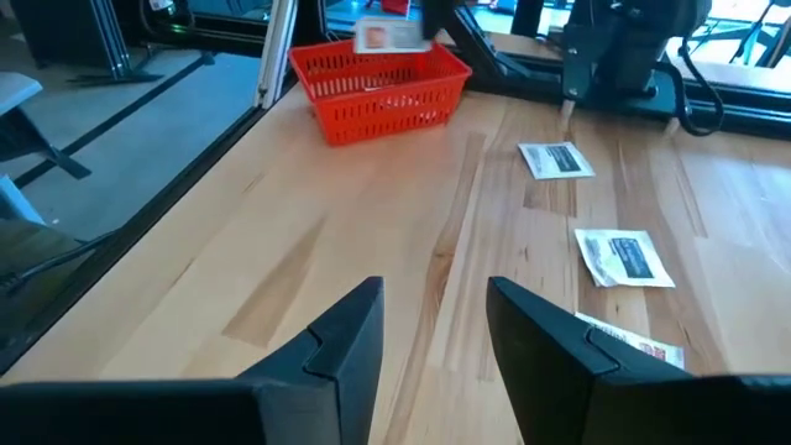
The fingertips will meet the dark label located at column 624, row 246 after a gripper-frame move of 156 mm right, 67 mm down and 182 mm forward.
